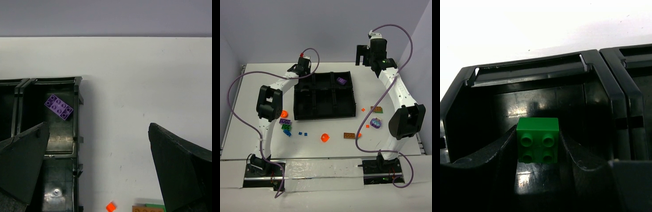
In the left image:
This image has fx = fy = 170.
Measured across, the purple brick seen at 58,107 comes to 32 millimeters.
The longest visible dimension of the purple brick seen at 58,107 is 63 millimeters.
